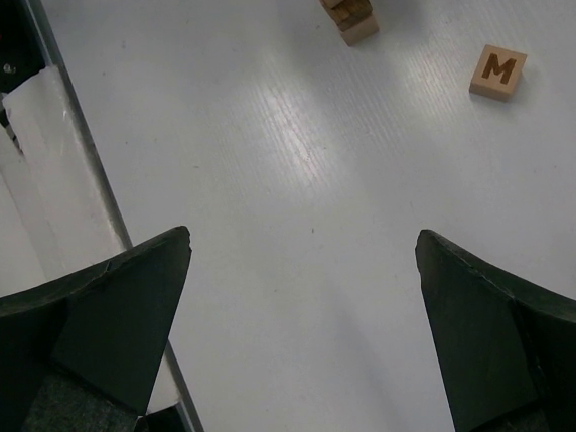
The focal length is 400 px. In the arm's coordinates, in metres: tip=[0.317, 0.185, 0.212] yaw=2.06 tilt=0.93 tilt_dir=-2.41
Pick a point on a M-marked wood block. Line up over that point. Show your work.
M-marked wood block: pixel (496, 75)
Going straight down, the gripper lands at: (384, 212)
Gap right in the image: about 0.086 m
Gap up in the image: about 0.102 m
Image right, in the arm's axes = (cos(yaw), sin(yaw)) = (cos(2.06), sin(2.06)) = (-0.470, 0.883)
Image up, in the arm's axes = (-sin(yaw), cos(yaw)) = (-0.883, -0.470)
Move = gap right * image right + gap up * image up = 0.086 * (-0.470, 0.883) + 0.102 * (-0.883, -0.470) = (-0.130, 0.028) m
Goal = tip + move = (0.317, 0.185) + (-0.130, 0.028) = (0.187, 0.213) m
Length of the move = sqrt((-0.130)^2 + 0.028^2) = 0.133 m
Already lined up (within 0.02 m)? 0.133 >= 0.02, so no
